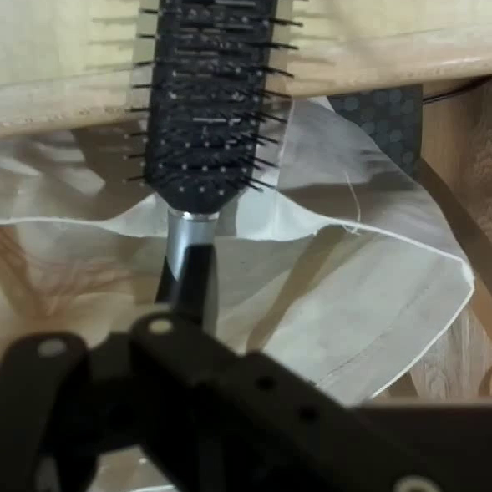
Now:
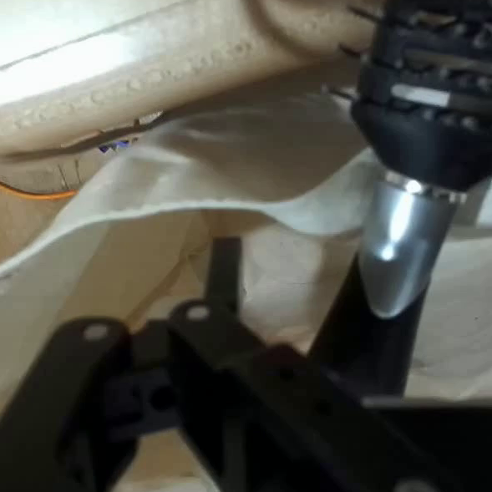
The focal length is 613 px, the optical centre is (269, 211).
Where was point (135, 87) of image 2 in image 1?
[5, 125]
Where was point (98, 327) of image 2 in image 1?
on the gripper
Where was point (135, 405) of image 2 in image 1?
on the gripper
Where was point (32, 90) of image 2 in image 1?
out of view
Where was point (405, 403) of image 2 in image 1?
on the gripper
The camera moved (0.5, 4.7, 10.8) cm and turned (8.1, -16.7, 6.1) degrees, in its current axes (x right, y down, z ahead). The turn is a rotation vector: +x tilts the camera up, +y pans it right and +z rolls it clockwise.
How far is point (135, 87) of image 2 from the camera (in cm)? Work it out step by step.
In image 1: (5, 125)
Lens distortion: small
With the camera's turn undone = (5, 125) rotated by (-8.1, 16.7, -6.1) degrees = (197, 233)
Parallax in y = 233 - 87 = 146 px
Pixels from centre = 233 - 211 = 22 px
Depth = (focal length * move down - pixels from centre * move ahead) / parallax = (613 * 4.7 - 22 * 10.8) / 146 = (2881.1 - 237.6) / 146 = 2643.5 / 146 = 18.1 cm
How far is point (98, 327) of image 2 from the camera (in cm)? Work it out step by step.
In image 1: it moves with the camera, so can't triangulate
Estimated depth ~ 11.1 cm
